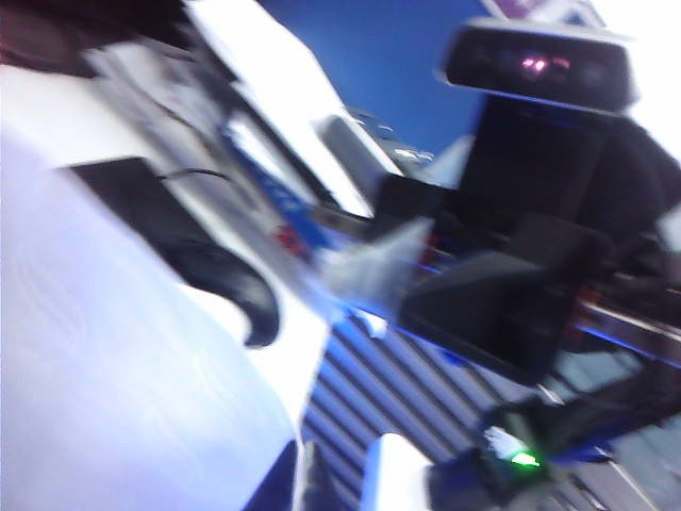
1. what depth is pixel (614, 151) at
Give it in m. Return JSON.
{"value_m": 0.232}
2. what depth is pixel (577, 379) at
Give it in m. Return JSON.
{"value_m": 0.887}
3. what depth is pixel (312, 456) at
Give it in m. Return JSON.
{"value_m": 0.089}
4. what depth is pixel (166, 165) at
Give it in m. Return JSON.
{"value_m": 0.493}
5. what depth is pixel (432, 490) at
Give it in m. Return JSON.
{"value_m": 0.485}
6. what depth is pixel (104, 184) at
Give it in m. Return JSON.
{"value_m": 0.404}
